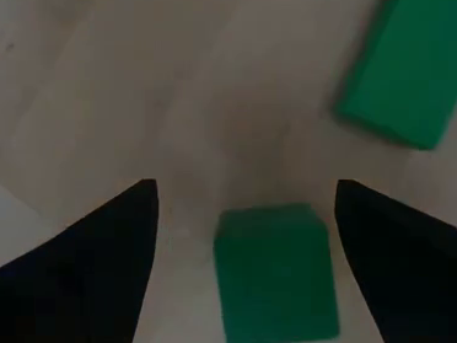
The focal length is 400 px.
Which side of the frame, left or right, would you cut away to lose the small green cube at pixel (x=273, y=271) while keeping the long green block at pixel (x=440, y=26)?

left

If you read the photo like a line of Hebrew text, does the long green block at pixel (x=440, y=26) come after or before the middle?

before

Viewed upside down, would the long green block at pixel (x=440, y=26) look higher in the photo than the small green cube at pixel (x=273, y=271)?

no

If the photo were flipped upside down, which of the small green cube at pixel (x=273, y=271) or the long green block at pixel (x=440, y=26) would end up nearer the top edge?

the small green cube

